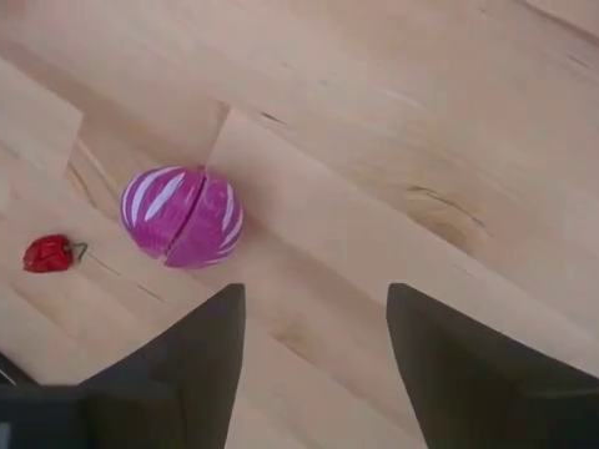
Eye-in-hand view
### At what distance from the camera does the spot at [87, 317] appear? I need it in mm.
251

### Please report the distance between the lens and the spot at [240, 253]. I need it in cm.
20.9

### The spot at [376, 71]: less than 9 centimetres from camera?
no

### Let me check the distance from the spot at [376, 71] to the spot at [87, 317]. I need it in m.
0.222

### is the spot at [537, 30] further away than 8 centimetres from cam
yes

